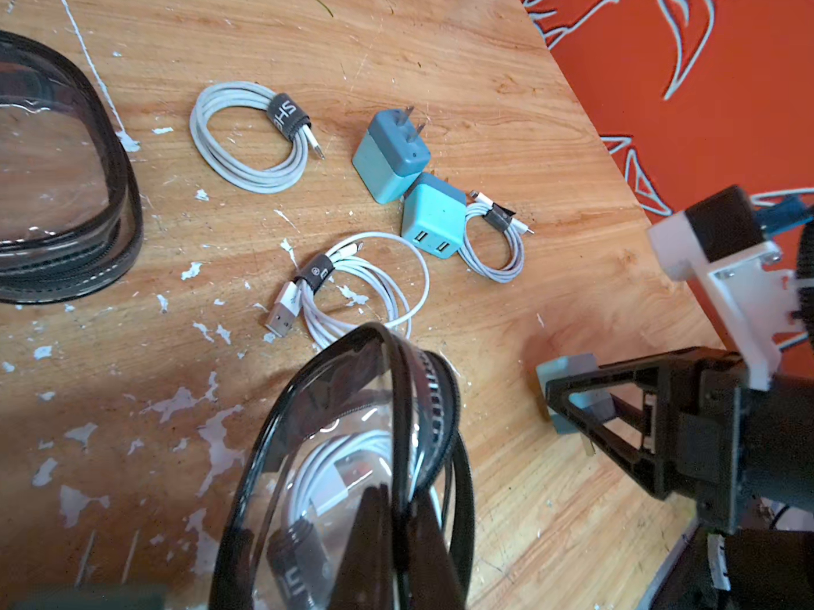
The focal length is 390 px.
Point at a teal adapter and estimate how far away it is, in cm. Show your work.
Location: (393, 152)
Edges: (359, 175), (419, 134)
Apparent size = √((419 − 359)² + (175 − 134)²) = 73 px
Actual size ≈ 5.0 cm
Distance from the camera = focal length × actual size ÷ apparent size = 390 × 5.0 ÷ 73 = 26.7 cm
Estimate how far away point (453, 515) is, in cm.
12.7
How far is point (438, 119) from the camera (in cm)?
36.1
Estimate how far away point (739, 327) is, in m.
0.187
